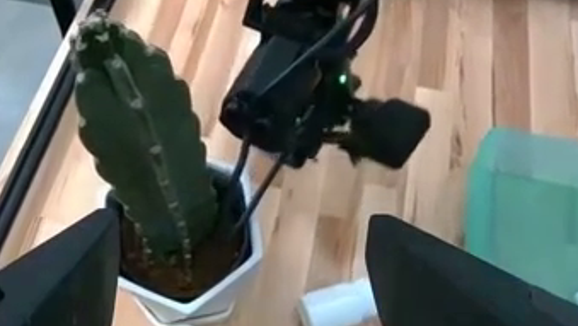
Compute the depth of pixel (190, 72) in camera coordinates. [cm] 68 centimetres
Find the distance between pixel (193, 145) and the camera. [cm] 35 centimetres
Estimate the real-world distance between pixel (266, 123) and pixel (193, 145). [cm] 8 centimetres
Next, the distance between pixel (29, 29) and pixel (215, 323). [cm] 154 centimetres
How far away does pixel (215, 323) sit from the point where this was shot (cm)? 54 centimetres
